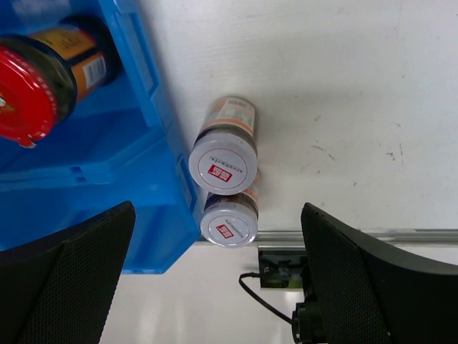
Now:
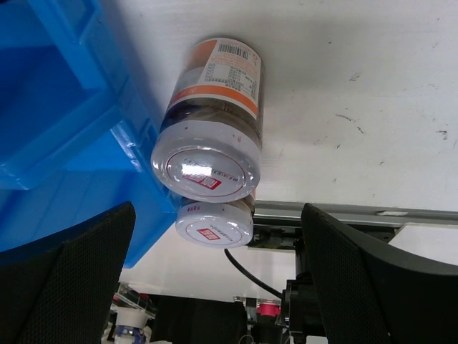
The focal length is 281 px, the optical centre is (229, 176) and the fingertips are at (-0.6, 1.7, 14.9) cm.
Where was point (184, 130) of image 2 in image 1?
[209, 139]
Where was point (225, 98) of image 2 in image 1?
[233, 123]
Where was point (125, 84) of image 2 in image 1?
[170, 126]
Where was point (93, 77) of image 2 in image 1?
[154, 119]
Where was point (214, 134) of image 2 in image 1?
[226, 139]
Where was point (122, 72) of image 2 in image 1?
[169, 119]
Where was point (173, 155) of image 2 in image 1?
[202, 155]
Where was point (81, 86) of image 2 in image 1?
[146, 125]
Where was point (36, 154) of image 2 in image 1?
[119, 160]
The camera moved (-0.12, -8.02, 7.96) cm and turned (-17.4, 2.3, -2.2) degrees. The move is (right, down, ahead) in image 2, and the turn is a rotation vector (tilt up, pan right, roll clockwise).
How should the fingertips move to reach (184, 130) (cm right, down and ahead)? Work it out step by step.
Same point in image 1: (209, 139)
Lens distortion: small
Without the rotation = (209, 139) rotated by (17.4, -2.3, 2.2) degrees = (198, 44)
Parallax in y = 44 − 130 = -86 px
Pixels from centre = 44 − 176 = -132 px
Depth = (focal length × move down − pixels from centre × move ahead) ÷ parallax = (281 × (-8.02) − (-132) × 7.96) ÷ (-86) = (-2253.62 − (-1050.72)) ÷ (-86) = -1202.9 ÷ (-86) = 14.0 cm
Right of the camera = (x − centre x) × depth ÷ focal length = (184 − 229) × 14.0 ÷ 281 = -2.2 cm
Down from the camera = (y − centre y) × depth ÷ focal length = (130 − 176) × 14.0 ÷ 281 = -2.3 cm
From the fingertips = (right, down, depth) − fingertips = (-2.2, -2.3, 14.0) − (-0.6, 1.7, 14.9) = (-1.6, -4.0, -0.9) cm
If I closed now, would that point be between the fingertips? no
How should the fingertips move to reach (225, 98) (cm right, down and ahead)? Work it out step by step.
Same point in image 1: (233, 123)
Lens distortion: small
Without the rotation = (233, 123) rotated by (17.4, -2.3, 2.2) degrees = (225, 26)
Parallax in y = 26 − 98 = -72 px
Pixels from centre = 26 − 176 = -150 px
Depth = (focal length × move down − pixels from centre × move ahead) ÷ parallax = (281 × (-8.02) − (-150) × 7.96) ÷ (-72) = (-2253.62 − (-1194)) ÷ (-72) = -1059.62 ÷ (-72) = 14.7 cm
Right of the camera = (x − centre x) × depth ÷ focal length = (225 − 229) × 14.7 ÷ 281 = -0.2 cm
Down from the camera = (y − centre y) × depth ÷ focal length = (98 − 176) × 14.7 ÷ 281 = -4.1 cm
From the fingertips = (right, down, depth) − fingertips = (-0.2, -4.1, 14.7) − (-0.6, 1.7, 14.9) = (0.4, -5.8, -0.2) cm
If I closed now, would that point be between the fingertips? no
